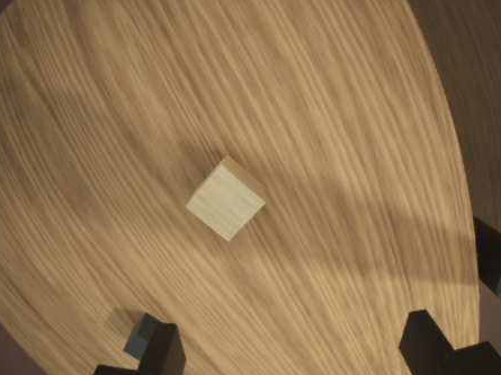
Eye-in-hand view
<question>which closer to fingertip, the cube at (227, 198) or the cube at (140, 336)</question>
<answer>The cube at (227, 198)</answer>
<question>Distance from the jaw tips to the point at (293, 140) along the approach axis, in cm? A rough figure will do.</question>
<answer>21cm</answer>
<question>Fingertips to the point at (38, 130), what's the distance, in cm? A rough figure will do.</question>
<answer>35cm</answer>
